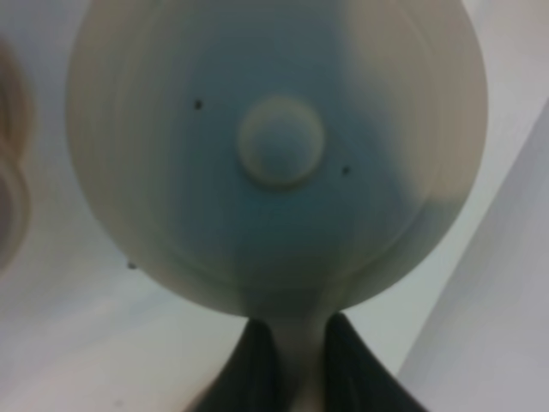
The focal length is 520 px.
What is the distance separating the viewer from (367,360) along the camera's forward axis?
0.09 metres

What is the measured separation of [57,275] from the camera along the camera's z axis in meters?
0.19

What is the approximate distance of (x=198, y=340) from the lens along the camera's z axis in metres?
0.26

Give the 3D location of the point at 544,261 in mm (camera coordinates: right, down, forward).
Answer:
(212, 41, 408)

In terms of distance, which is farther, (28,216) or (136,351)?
(136,351)

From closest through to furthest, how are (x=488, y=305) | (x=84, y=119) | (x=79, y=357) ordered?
1. (x=84, y=119)
2. (x=79, y=357)
3. (x=488, y=305)

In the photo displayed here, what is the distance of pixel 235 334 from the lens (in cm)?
28.2

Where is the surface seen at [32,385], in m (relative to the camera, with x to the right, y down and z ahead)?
(-0.097, 0.071, 0.211)

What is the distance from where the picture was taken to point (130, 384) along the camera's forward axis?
252mm

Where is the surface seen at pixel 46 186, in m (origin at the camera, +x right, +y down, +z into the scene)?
(-0.071, -0.007, 0.163)

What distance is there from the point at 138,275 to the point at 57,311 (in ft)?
0.10

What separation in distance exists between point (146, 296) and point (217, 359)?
83 mm

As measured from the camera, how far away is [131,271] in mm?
207

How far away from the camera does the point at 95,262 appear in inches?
7.59

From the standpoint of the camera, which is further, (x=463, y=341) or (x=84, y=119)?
(x=463, y=341)

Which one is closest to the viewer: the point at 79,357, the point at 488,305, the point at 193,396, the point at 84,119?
the point at 84,119

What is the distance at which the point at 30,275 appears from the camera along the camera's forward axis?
179 millimetres

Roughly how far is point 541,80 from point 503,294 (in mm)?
177

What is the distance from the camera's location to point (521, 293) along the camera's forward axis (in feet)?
1.38

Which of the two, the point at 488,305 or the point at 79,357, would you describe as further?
the point at 488,305

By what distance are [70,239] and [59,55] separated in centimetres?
6.6

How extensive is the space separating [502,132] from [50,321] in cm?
28.4
